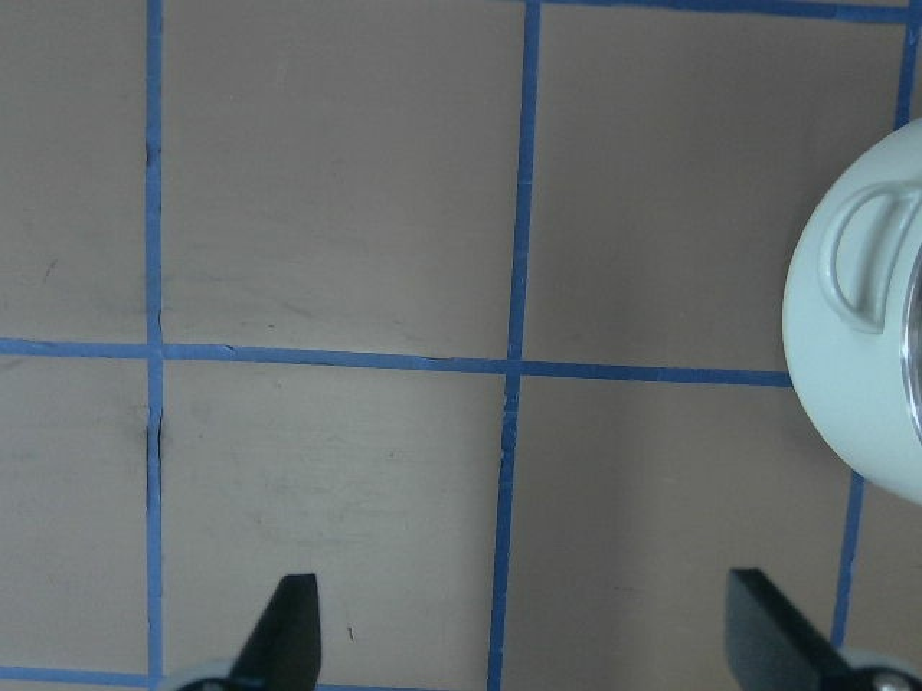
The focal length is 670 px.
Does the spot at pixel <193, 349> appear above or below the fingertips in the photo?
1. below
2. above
2
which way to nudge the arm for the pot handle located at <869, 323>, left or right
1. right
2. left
1
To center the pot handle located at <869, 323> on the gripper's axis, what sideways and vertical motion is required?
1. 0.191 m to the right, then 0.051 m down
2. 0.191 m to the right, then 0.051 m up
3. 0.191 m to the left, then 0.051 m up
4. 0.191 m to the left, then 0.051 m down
2
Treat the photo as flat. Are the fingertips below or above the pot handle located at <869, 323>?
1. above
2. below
2
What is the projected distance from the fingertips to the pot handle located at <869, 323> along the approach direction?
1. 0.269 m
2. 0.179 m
2
